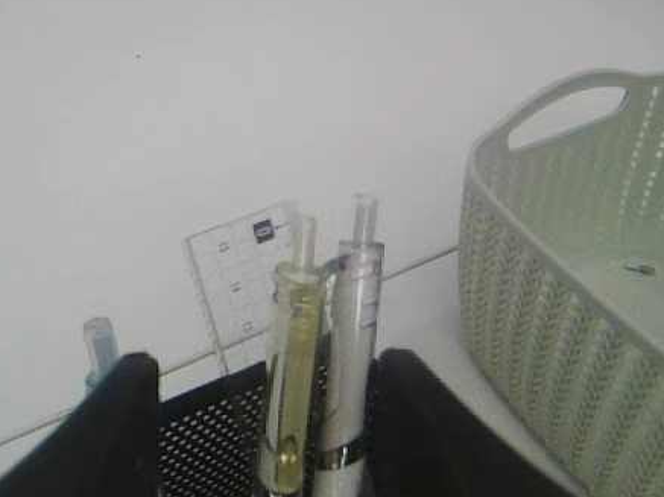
- Distance, please: fingertips to the pens near column 294, row 362. (in centimeters) Leave out the unit.
= 3.9
